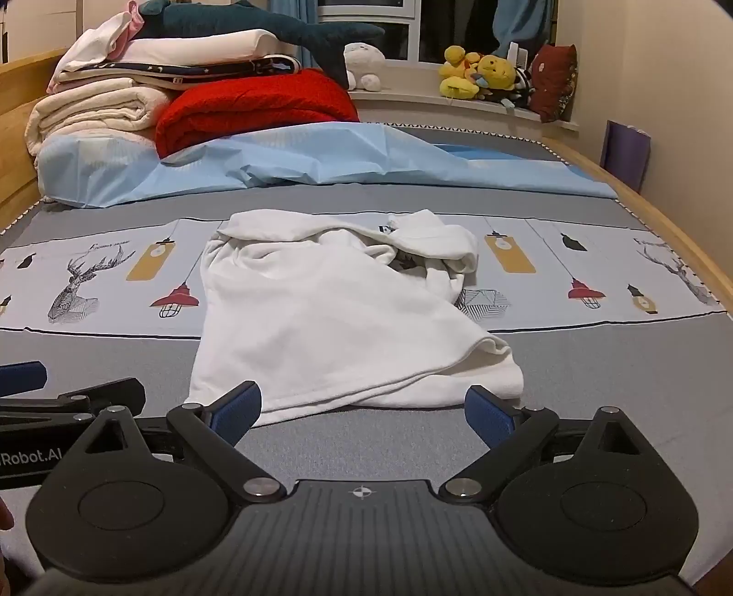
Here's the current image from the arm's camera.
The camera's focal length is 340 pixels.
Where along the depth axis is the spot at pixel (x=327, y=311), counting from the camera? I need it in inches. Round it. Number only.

14

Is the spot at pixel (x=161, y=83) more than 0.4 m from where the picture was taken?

Yep.

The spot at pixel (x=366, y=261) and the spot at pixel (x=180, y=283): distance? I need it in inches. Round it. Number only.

11

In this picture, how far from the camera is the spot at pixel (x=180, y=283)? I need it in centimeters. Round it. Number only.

47

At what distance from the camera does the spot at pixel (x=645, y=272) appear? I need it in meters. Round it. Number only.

0.52

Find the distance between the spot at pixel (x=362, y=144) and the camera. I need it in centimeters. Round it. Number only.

73

